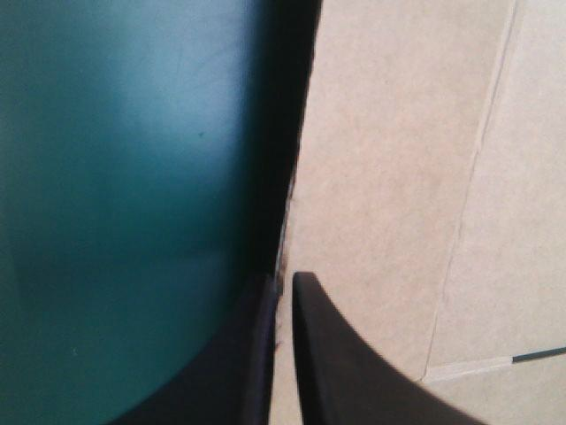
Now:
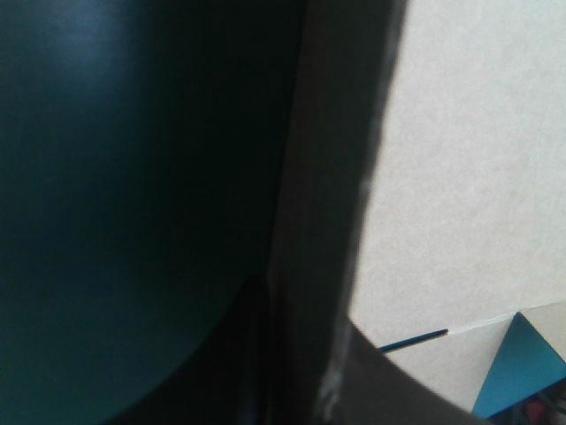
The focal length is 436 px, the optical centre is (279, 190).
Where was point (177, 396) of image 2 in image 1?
on the gripper
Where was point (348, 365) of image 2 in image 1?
on the gripper
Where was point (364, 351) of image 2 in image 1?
on the gripper
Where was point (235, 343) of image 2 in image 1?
on the gripper
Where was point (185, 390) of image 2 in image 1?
on the gripper
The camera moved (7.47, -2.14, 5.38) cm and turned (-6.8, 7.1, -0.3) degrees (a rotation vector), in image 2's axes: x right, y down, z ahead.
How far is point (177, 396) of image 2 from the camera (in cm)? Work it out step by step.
Same point in image 1: it moves with the camera, so can't triangulate
Depth: about 6.5 cm
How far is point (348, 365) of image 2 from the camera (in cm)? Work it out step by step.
Same point in image 1: it moves with the camera, so can't triangulate
Depth: about 7.4 cm
